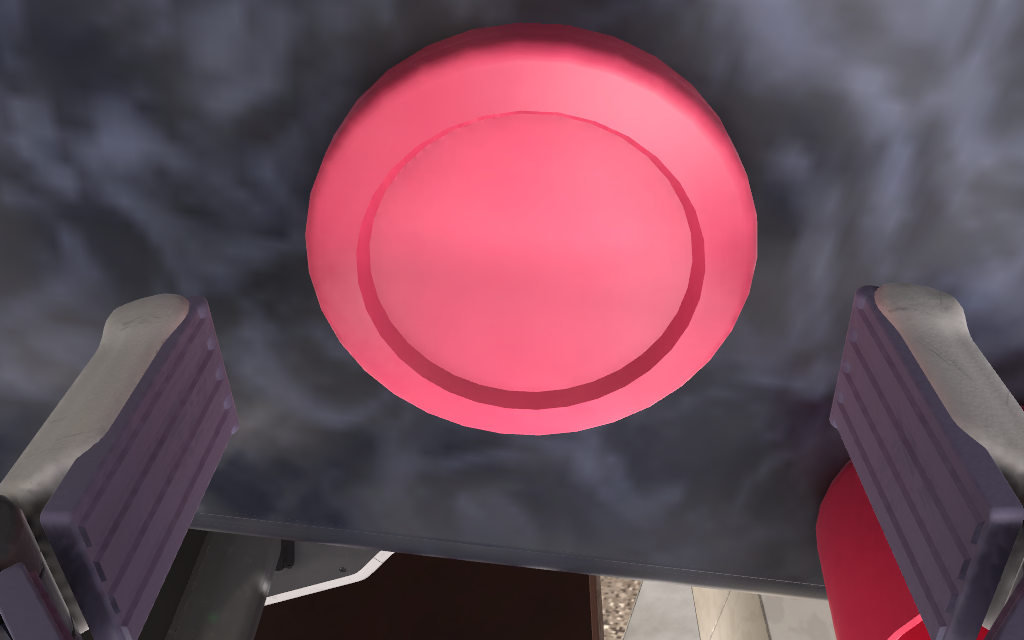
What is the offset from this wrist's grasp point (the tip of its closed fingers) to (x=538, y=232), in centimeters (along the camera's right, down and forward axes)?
(0.2, -2.0, 1.0)

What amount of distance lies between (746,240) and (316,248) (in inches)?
2.70

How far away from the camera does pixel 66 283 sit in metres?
0.165

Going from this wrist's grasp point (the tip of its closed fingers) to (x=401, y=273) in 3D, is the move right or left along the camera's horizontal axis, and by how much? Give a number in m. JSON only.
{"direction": "left", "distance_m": 0.021}

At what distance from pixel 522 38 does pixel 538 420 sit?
0.224ft

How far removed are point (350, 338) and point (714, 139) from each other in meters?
0.069

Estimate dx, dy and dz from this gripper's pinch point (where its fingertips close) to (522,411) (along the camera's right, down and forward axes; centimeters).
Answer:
(-0.1, 1.0, 2.7)

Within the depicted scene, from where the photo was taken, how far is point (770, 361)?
6.72 inches

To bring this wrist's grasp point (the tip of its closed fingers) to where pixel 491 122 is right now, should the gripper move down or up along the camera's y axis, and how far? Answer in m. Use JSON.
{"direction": "up", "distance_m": 0.036}

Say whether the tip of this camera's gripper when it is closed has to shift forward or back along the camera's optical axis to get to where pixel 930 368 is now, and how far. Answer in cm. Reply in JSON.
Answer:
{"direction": "back", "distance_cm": 2.5}

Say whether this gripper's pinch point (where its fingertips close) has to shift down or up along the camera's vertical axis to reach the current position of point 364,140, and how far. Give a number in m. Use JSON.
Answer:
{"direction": "up", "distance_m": 0.033}

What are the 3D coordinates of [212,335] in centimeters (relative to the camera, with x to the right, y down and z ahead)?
(-4.4, 0.2, 13.3)

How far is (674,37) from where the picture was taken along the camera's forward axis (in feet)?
0.450

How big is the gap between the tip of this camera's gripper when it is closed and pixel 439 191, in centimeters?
3.0

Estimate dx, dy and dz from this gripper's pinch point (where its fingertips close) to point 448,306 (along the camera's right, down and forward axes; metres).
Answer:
(-0.013, -0.009, 0.018)

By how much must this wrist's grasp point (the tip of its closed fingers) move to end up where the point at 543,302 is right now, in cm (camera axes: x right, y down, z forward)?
(0.3, -0.9, 1.7)

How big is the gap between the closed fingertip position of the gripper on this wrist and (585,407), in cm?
3.0

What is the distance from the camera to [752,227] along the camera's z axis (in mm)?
144

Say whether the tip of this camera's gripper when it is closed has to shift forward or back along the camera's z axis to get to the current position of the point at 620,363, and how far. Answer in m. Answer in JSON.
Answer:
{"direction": "forward", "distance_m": 0.024}

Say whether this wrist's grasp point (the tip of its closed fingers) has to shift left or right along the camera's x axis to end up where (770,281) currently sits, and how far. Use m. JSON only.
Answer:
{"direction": "right", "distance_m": 0.043}
